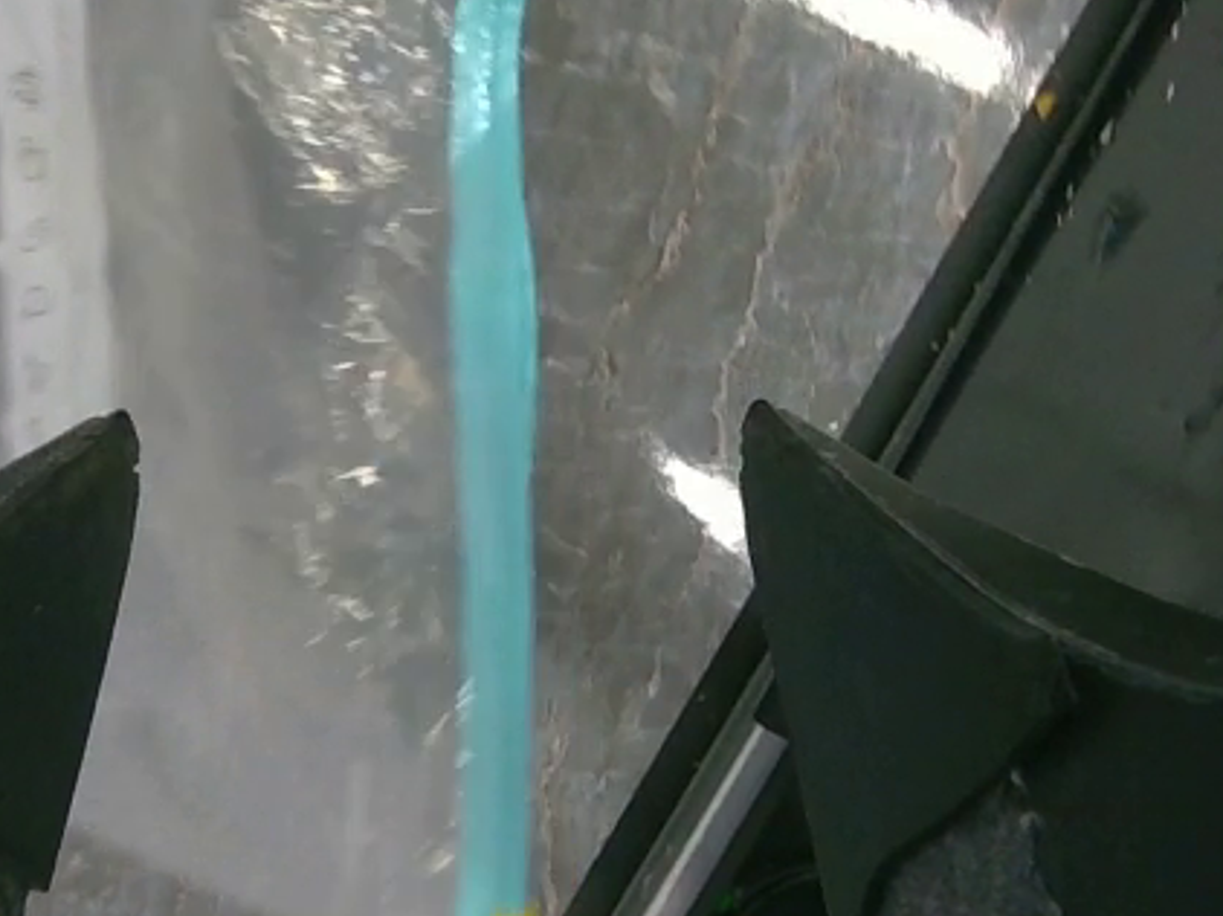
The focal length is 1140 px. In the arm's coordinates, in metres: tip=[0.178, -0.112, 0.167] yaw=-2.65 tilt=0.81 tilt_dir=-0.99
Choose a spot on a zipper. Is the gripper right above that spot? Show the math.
Zipper: pixel (494, 262)
Where the gripper would land: (493, 325)
Error right in the picture ≈ 0.001 m
Error up in the picture ≈ 0.017 m
Picture right, in the arm's axes = (cos(yaw), sin(yaw)) = (cos(-2.65), sin(-2.65)) = (-0.882, -0.472)
Picture up, in the arm's axes = (-sin(yaw), cos(yaw)) = (0.472, -0.882)
Move = error right · picture right + error up · picture up = 0.001 · (-0.882, -0.472) + 0.017 · (0.472, -0.882) = (0.007, -0.015) m
Goal = tip + move = (0.178, -0.112) + (0.007, -0.015) = (0.185, -0.127) m
Length of the move = √(0.007² + (-0.015)²) = 0.017 m
Lined up (within 0.02 m)? 0.017 < 0.02, so yes
